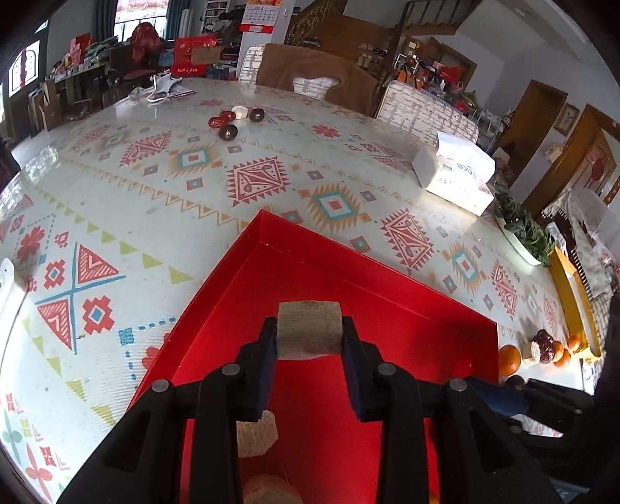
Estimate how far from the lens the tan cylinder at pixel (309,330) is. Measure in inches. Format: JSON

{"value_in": 4.1}

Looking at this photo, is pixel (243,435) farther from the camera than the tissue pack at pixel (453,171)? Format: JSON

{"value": false}

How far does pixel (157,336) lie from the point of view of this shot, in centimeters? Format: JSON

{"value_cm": 13.2}

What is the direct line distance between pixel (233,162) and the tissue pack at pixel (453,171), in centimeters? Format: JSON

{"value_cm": 32.1}

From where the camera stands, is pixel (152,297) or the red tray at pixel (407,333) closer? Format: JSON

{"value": "pixel (152,297)"}

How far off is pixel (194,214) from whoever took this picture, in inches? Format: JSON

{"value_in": 7.9}

